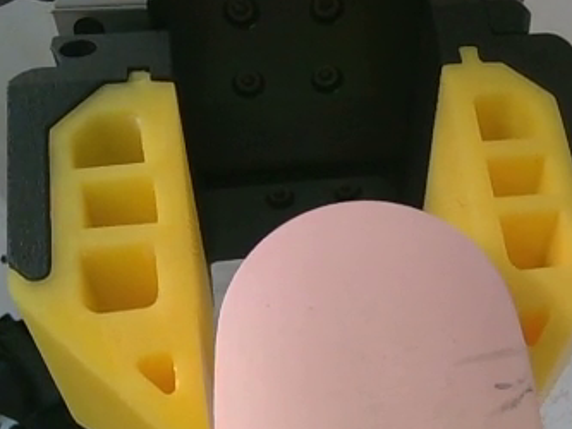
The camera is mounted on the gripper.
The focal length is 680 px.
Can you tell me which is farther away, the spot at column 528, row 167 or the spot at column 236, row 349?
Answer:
spot at column 528, row 167
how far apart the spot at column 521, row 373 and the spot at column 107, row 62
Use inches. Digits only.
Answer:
3.3
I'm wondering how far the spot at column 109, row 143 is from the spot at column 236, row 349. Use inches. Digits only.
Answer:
1.9
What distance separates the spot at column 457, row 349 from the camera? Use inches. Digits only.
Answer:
3.2
